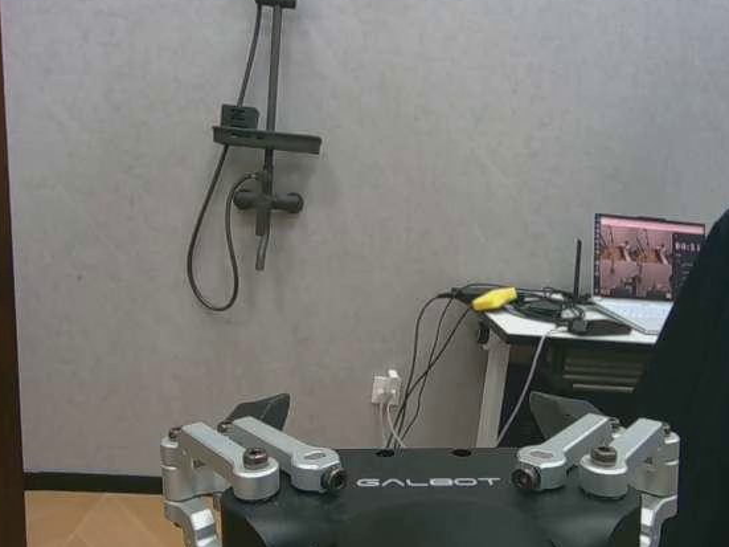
Seen from the camera, the spot at (121, 392) lies at a depth of 1.57 metres.
From the lens, the spot at (560, 187) is about 1.53 metres away.
In this image, the depth of the spot at (666, 187) is roughly 1.54 metres.
